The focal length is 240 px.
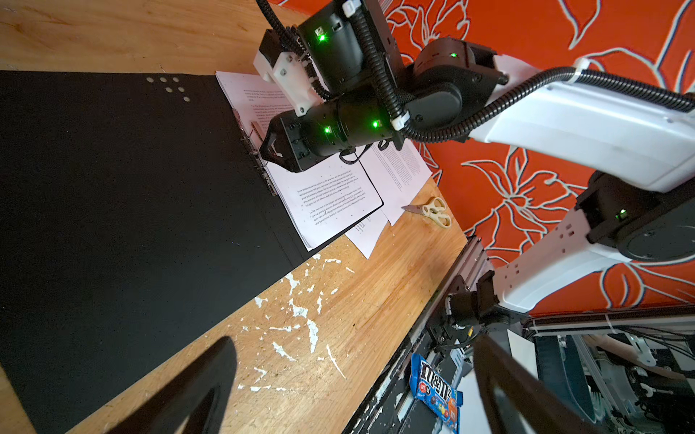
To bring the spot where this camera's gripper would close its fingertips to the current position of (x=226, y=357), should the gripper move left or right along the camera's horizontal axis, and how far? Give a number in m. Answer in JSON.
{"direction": "left", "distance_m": 0.045}

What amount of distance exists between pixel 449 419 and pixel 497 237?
1.662 ft

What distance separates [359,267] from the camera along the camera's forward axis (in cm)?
42.6

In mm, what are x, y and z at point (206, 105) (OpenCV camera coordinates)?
(-215, -141, 355)

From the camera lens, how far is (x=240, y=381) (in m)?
0.264

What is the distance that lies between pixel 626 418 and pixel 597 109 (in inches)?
58.25

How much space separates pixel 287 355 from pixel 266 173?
24.0 centimetres

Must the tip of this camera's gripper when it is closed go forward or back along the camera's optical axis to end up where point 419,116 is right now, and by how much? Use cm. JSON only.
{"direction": "forward", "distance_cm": 12.1}

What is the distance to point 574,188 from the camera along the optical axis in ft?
1.963

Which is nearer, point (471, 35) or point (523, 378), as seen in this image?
point (523, 378)

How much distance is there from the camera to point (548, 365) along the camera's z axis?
0.697 metres

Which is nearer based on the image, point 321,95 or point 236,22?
point 321,95

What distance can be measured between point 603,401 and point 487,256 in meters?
0.887

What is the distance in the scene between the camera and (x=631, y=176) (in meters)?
0.218

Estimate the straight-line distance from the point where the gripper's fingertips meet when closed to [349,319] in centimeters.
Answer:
30.2

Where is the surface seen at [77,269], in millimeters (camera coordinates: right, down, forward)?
(-248, 51, 219)

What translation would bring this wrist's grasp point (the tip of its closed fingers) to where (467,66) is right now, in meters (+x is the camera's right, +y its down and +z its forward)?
(0.093, -0.158, 0.103)

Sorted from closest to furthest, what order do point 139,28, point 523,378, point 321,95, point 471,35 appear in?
point 523,378
point 321,95
point 139,28
point 471,35

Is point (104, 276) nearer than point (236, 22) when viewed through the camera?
Yes

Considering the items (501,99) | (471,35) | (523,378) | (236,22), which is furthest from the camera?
(471,35)

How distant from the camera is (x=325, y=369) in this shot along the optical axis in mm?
325

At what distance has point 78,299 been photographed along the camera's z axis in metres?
0.213

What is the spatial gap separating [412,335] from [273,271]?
0.283 meters

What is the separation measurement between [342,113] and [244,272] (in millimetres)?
216

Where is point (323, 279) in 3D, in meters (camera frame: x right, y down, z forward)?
(-0.045, 0.101, 0.373)

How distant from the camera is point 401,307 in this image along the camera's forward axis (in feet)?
1.490

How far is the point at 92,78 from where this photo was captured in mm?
279
